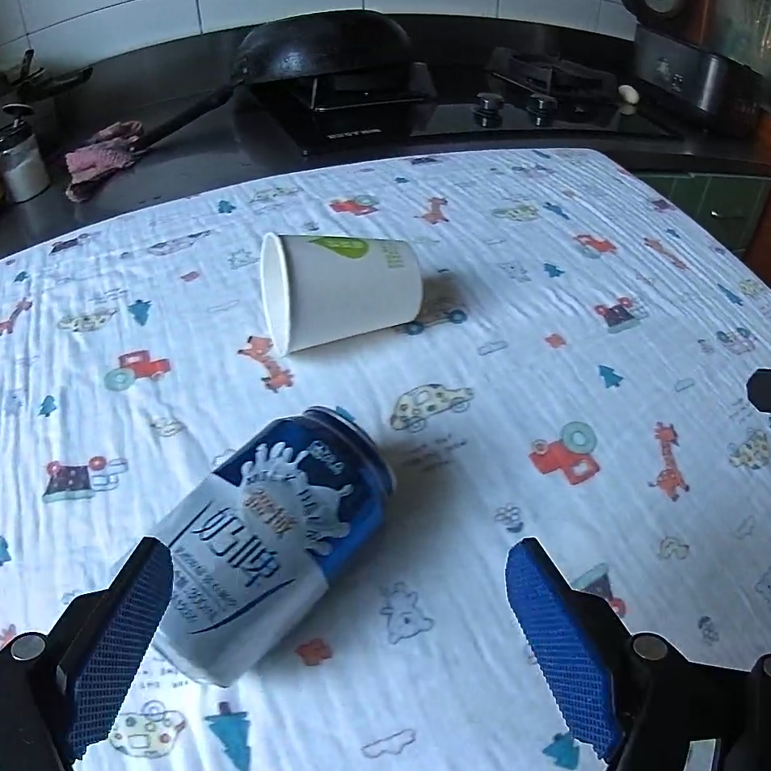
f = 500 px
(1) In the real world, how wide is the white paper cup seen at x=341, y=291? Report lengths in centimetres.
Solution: About 5.9 cm.
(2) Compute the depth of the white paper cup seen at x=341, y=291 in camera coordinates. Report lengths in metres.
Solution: About 0.262 m.
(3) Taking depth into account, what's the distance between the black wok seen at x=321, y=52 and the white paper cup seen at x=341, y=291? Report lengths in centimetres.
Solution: About 55.2 cm.
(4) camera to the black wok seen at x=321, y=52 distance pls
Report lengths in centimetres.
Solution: About 58.0 cm.
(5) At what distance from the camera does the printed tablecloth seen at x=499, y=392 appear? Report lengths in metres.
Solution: About 0.276 m.
